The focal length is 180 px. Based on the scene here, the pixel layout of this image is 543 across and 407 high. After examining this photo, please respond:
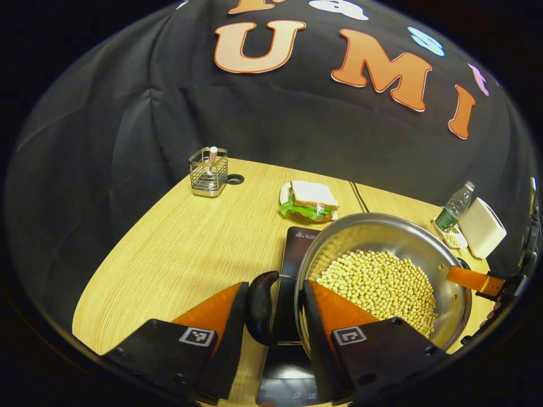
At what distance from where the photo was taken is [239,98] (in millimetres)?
524

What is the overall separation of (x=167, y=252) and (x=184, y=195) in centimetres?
18.6

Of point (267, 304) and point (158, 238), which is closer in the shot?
point (267, 304)

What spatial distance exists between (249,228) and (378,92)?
2.022 feet

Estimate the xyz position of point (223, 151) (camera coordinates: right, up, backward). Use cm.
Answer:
(-12.3, 15.2, -43.4)

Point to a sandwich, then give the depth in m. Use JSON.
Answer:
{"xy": [309, 201], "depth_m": 0.374}

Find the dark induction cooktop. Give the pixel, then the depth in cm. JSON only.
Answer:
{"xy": [300, 249], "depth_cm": 25.9}

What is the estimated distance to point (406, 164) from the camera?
0.548 metres

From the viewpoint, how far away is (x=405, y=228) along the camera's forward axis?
0.750 feet

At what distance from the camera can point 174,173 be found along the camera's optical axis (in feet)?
2.194

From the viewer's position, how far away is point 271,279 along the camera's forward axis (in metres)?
0.143

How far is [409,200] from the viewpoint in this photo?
58.2cm

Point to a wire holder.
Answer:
(207, 171)

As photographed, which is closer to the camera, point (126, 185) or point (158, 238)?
point (158, 238)

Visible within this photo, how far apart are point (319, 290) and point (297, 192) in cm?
30.6

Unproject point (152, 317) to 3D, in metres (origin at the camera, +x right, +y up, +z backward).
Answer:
(-0.160, -0.172, -0.155)

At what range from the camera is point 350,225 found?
0.706 feet

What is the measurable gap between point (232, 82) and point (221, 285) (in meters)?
0.665

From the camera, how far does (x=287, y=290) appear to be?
0.192 m

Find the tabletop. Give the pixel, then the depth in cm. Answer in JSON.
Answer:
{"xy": [181, 249], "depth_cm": 27.2}

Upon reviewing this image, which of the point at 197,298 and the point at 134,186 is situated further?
the point at 134,186
